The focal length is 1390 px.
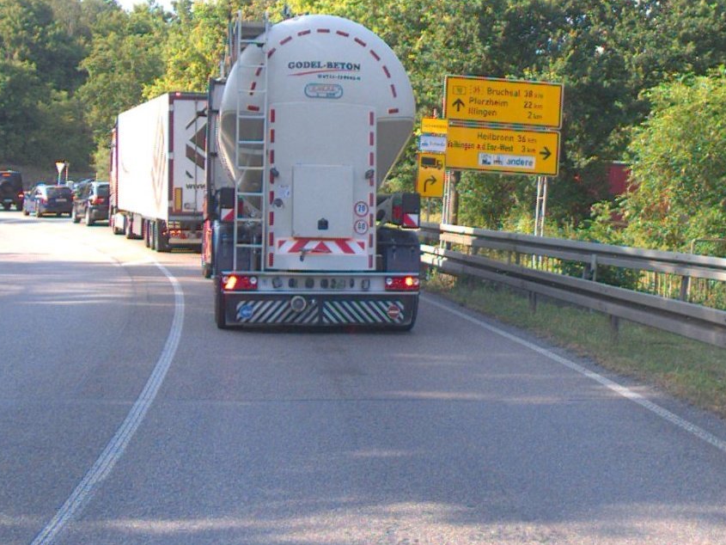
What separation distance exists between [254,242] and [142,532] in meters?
10.1

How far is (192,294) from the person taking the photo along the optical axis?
23.0 meters

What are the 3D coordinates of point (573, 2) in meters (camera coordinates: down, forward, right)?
(-7.29, 38.85, 5.96)

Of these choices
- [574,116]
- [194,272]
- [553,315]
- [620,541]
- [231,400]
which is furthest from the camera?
[574,116]

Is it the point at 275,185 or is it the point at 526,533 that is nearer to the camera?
the point at 526,533

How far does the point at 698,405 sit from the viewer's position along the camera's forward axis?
11047mm

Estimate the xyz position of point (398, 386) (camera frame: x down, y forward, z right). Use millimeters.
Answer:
(947, 12184, 315)

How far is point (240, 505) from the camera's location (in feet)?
23.9

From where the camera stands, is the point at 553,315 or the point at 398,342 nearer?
the point at 398,342

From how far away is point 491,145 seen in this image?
3149 cm

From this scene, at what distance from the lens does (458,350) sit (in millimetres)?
15454

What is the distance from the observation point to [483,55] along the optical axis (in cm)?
3662

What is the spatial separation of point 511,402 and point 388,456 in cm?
273

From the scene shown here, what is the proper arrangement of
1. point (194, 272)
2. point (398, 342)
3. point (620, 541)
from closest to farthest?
1. point (620, 541)
2. point (398, 342)
3. point (194, 272)

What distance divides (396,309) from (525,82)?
1567 centimetres

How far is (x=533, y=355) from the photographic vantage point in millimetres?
14825

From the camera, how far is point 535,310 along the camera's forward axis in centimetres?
1938

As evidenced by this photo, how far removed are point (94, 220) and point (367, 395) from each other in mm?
46543

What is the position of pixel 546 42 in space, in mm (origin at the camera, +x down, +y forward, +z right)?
(-5899, 37061, 4953)

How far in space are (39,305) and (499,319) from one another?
22.3ft

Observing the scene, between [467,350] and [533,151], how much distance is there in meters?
16.7

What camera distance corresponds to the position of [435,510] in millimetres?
7184

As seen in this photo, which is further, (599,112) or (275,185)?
(599,112)
